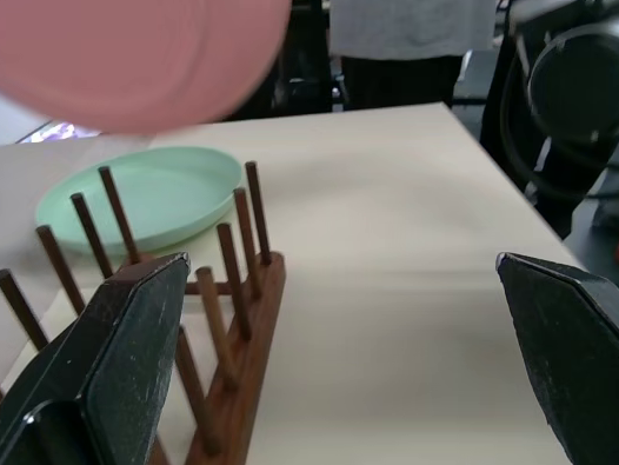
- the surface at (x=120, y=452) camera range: 0.07 meters
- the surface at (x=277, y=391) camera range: 0.28 meters
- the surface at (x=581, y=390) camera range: 0.07 meters
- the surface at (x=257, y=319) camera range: 0.30 meters
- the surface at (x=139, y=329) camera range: 0.07 meters
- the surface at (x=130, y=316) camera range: 0.07 meters
